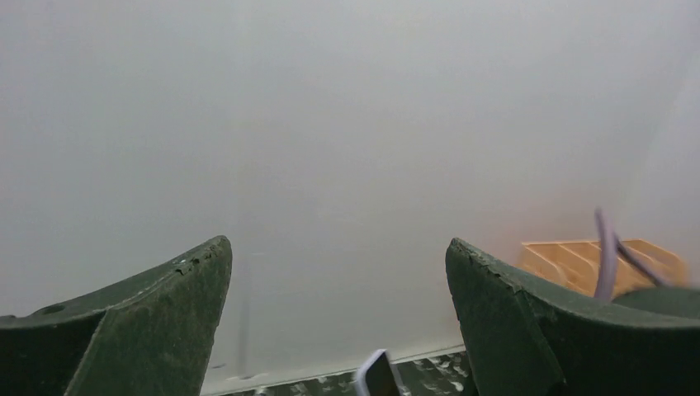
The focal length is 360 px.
A string stretched from the point at (678, 236) to the point at (364, 310) would measure 61.8 cm.
The actual distance between the point at (30, 289) and the point at (245, 370) is close to 32.3 cm.
The point at (89, 273) has a depth from the camera of 44.8 cm.
A string stretched from the point at (557, 129) to the point at (89, 273) would measure 76.8 cm.
The estimated depth of the point at (68, 194) from the camera is 40.7 cm.
The point at (30, 289) has a depth from the camera of 43.1 cm.
The distance between the lens and the point at (678, 236) is 67.3 cm.
